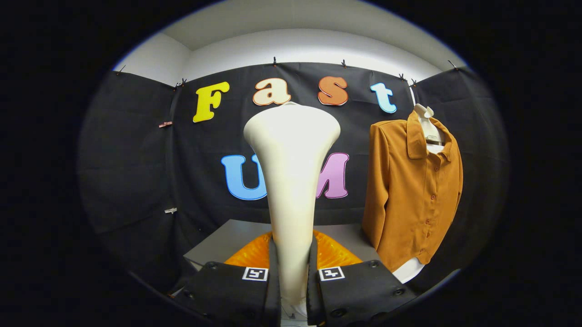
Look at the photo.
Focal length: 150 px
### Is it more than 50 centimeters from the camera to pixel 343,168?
Yes

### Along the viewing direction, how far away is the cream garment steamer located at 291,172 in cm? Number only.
10.7

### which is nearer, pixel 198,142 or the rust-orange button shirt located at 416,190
rust-orange button shirt located at 416,190

